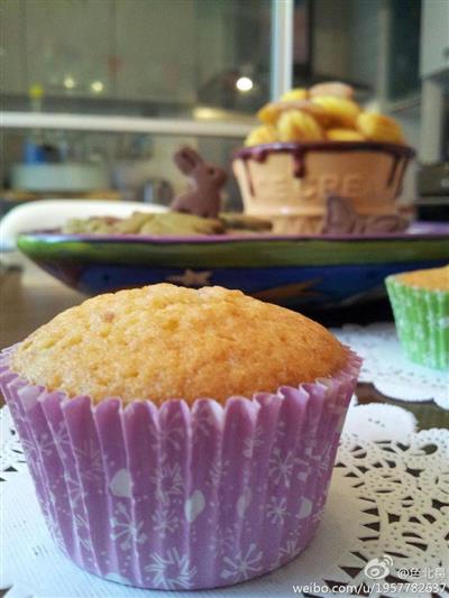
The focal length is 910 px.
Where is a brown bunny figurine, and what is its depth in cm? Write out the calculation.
Position in the image: (358, 221)
Opposite edges: (326, 214), (406, 227)
Apparent size = √((406 − 326)² + (227 − 214)²) = 81 px
Physical size ≈ 5.0 cm
Distance from the camera = focal length × physical size ÷ apparent size = 910 × 5.0 ÷ 81 = 56.2 cm
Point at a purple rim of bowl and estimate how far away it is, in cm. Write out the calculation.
Position in the image: (327, 146)
Opposite edges: (232, 155), (412, 148)
Apparent size = √((412 − 232)² + (155 − 148)²) = 180 px
Physical size ≈ 11.4 cm
Distance from the camera = focal length × physical size ÷ apparent size = 910 × 11.4 ÷ 180 = 57.6 cm
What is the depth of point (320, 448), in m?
0.341
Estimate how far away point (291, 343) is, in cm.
34.7
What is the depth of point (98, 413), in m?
0.323
